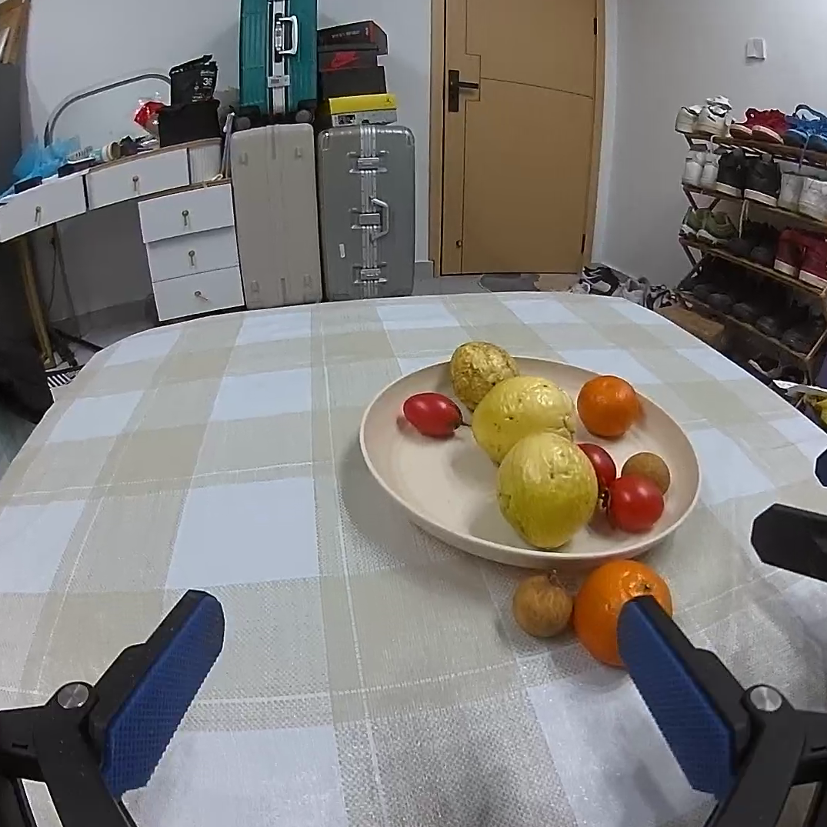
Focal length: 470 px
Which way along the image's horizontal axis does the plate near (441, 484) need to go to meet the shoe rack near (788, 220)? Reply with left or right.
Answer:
Right
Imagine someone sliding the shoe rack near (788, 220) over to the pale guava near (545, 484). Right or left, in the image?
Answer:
Left
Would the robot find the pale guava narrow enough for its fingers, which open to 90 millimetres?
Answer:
Yes
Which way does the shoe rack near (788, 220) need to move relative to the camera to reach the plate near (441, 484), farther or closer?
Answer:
Closer
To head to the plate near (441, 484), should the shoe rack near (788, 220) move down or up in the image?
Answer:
Down
